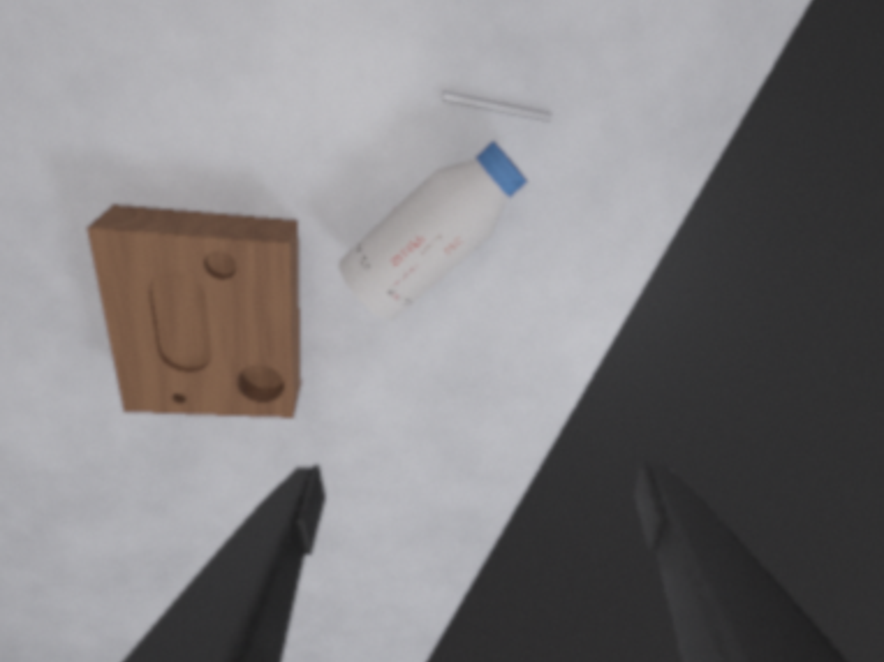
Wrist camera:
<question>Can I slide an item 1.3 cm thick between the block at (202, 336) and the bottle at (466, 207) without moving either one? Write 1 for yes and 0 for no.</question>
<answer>1</answer>
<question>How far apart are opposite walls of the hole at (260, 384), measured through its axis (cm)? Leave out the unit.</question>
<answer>2.9</answer>
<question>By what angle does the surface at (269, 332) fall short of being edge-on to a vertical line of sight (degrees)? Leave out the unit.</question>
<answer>90</answer>
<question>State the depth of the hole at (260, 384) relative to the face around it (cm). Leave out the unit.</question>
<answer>1.6</answer>
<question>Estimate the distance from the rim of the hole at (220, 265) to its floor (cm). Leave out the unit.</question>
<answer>0.7</answer>
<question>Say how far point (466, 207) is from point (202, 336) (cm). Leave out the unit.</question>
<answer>17.8</answer>
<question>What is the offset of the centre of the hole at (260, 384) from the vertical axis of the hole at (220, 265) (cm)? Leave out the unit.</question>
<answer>8.2</answer>
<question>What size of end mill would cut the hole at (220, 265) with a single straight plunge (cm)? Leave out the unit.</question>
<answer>1.8</answer>
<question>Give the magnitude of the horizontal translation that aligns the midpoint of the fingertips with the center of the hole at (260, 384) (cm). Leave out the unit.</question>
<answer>15.9</answer>
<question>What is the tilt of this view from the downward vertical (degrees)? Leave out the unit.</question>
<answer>31</answer>
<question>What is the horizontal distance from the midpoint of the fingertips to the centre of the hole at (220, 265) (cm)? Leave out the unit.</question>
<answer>12.5</answer>
